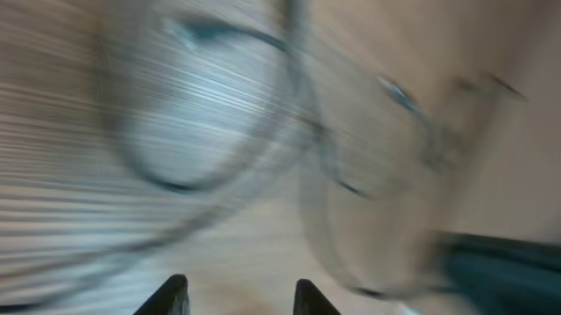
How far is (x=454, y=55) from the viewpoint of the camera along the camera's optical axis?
18.58 inches

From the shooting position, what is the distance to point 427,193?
2.045 ft

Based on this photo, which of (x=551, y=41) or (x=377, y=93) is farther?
(x=551, y=41)

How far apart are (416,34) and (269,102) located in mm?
203

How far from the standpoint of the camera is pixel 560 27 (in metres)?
0.812

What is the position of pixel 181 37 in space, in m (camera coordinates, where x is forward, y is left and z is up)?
(0.180, 0.048, 0.058)

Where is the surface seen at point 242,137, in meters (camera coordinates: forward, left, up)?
(0.241, 0.025, 0.013)

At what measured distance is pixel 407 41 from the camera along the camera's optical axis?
36.3 centimetres

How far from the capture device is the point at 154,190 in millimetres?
202

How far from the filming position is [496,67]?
2.084 feet

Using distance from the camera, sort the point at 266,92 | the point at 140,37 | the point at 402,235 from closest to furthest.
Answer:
1. the point at 140,37
2. the point at 266,92
3. the point at 402,235

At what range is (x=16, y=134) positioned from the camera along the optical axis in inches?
5.47

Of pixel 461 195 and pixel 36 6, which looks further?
pixel 461 195

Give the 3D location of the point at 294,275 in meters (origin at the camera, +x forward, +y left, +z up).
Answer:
(0.379, -0.014, -0.118)

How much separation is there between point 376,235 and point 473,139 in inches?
12.79

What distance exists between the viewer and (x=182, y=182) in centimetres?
21.6

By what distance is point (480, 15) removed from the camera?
487 mm

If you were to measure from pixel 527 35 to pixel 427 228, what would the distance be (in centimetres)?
38.8

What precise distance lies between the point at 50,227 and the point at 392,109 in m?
0.329

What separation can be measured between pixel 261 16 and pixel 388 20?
15.2 centimetres

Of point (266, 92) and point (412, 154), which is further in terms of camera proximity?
point (412, 154)

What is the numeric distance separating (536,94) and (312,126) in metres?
0.735

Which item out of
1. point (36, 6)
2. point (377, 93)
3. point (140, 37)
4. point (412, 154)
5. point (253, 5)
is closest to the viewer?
point (36, 6)
